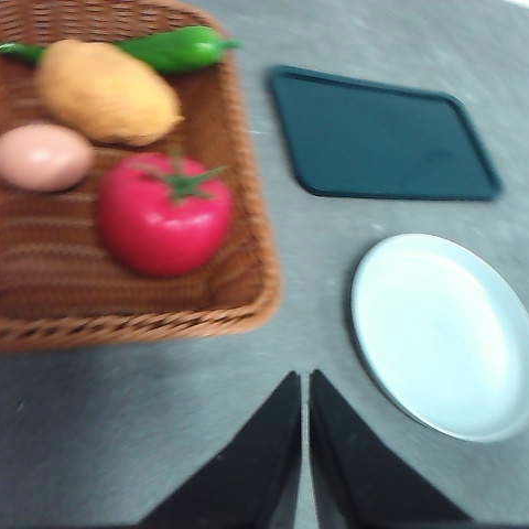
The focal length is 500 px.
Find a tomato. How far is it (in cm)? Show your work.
Position in the image: (163, 209)
Edge pixels: (97, 214), (230, 214)
Span in the image = 230 - 97 = 133 px
Real span: about 8.1 cm
Distance from the camera = focal length * real span / span in the image = 500 * 8.1 / 133 = 30.5 cm
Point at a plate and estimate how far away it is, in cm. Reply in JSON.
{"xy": [450, 347], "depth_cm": 43.4}
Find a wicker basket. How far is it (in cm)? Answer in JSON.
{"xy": [34, 283], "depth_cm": 31.5}
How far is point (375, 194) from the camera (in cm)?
48.8
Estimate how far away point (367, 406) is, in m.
0.377
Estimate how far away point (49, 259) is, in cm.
32.5
